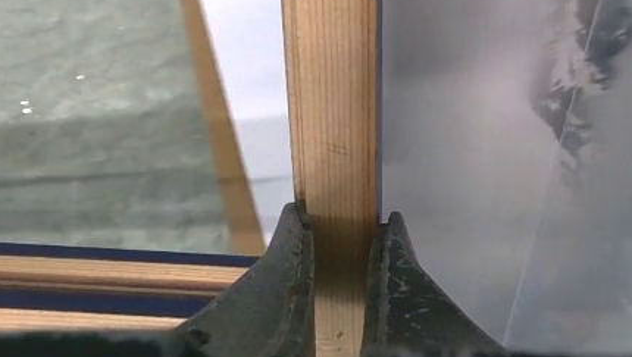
Taking depth into account, what's the distance between the point at x=141, y=24 and the point at x=62, y=72? The actual distance between the point at x=141, y=24 and the point at x=62, y=72 is close to 3 cm.
nearer the camera? the point at x=360, y=169 or the point at x=607, y=25 Between the point at x=607, y=25 and the point at x=360, y=169, the nearer to the camera turns out to be the point at x=360, y=169.
What's the as-the-crow-flies distance from the point at x=360, y=169 to the point at x=158, y=77? distance from the point at x=360, y=169 to the point at x=158, y=77 is roughly 9 cm
Say the depth of the point at x=141, y=24. Along the camera's viewing axis, the point at x=141, y=24 is 19 cm out.
What's the camera's distance to the point at x=443, y=172? From the look of it, the point at x=443, y=172 is 21 cm from the camera.
